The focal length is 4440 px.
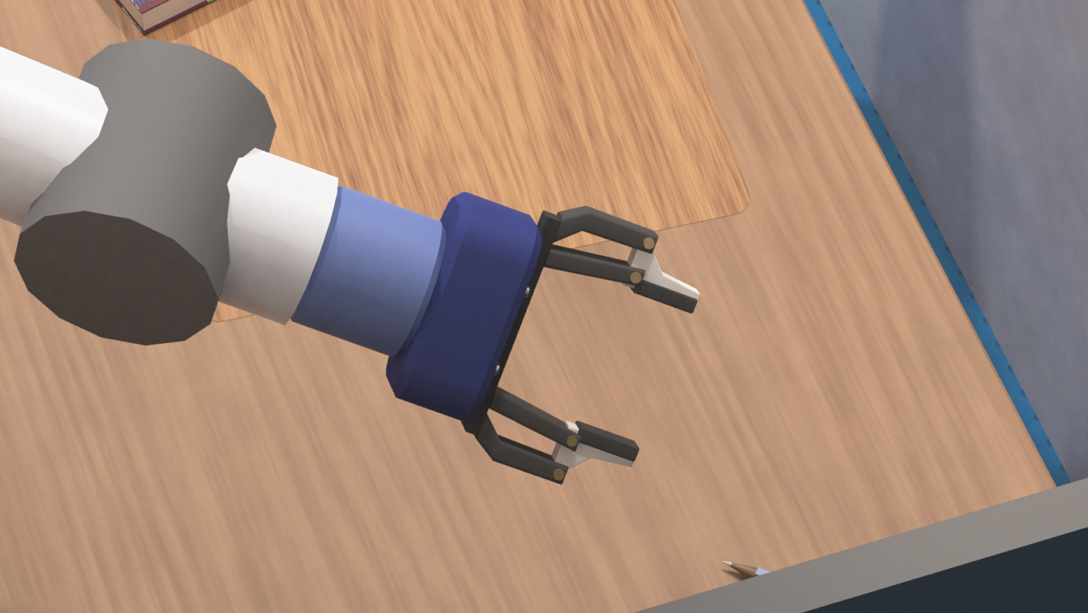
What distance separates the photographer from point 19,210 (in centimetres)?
176.1

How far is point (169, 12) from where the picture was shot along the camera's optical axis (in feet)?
7.027

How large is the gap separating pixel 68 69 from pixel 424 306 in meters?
0.407

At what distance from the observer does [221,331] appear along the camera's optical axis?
203.2 cm

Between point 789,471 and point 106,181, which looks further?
point 789,471

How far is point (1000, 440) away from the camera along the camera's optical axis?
6.559ft

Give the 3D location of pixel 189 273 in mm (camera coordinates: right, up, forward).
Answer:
(-139, 13, 1743)

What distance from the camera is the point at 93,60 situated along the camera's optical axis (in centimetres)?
179.4

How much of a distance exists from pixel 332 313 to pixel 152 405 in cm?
24.9

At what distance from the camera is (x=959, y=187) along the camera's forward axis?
2871 mm

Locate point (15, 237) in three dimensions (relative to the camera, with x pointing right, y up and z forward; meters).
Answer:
(-0.246, 0.032, 2.064)

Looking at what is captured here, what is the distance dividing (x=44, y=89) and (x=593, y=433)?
0.265m

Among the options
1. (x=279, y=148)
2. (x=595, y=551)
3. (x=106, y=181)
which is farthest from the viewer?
(x=279, y=148)

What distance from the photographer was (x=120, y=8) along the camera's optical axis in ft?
7.052

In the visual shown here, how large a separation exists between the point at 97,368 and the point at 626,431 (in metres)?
0.243

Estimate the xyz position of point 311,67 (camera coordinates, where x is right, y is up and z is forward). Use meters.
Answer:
(-0.112, 0.115, 2.128)

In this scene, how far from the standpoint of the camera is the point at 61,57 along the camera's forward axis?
83.87 inches

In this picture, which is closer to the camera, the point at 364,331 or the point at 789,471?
the point at 364,331

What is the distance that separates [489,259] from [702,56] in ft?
1.258

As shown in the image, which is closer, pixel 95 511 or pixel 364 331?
pixel 364 331

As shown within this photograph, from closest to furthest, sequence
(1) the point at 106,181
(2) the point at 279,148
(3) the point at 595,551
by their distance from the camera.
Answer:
(1) the point at 106,181 → (3) the point at 595,551 → (2) the point at 279,148

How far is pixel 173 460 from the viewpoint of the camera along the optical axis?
198.8 cm
